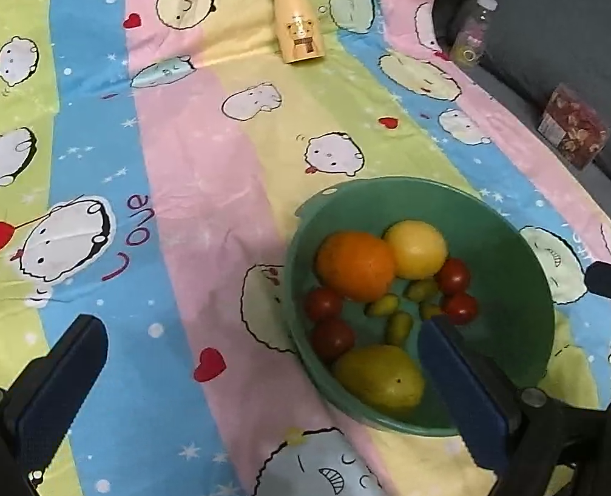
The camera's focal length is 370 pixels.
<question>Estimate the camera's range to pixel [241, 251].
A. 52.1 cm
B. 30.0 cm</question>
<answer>B. 30.0 cm</answer>
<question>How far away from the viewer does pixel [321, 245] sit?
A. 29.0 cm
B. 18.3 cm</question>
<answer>A. 29.0 cm</answer>
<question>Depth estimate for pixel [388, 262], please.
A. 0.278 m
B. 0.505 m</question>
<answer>A. 0.278 m</answer>
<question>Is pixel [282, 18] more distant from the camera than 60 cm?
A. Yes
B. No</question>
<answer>B. No</answer>
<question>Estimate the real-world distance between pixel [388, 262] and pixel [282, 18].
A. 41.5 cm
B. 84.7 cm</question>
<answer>A. 41.5 cm</answer>
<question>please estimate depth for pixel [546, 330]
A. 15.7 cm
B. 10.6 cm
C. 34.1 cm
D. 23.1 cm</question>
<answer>D. 23.1 cm</answer>
